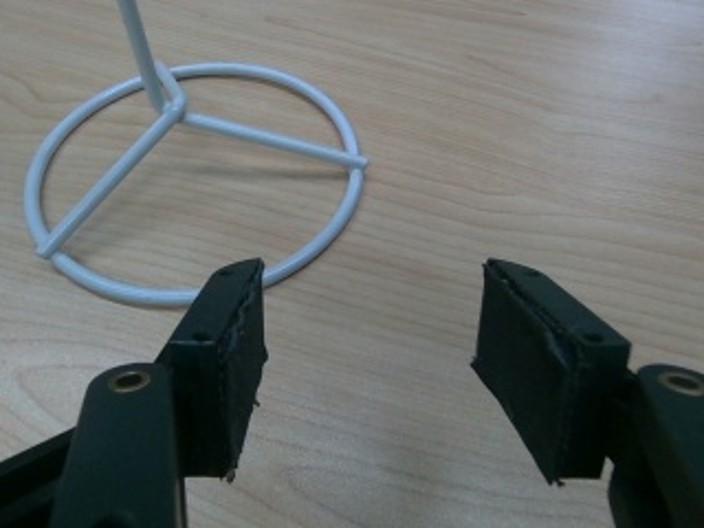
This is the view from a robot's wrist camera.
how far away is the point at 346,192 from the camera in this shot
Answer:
190 millimetres
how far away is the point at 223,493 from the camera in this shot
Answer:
128 millimetres
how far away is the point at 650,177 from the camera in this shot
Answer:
208 millimetres
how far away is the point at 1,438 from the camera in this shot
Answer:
132 millimetres
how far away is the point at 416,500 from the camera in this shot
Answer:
130 millimetres
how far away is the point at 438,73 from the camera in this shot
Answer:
244 millimetres
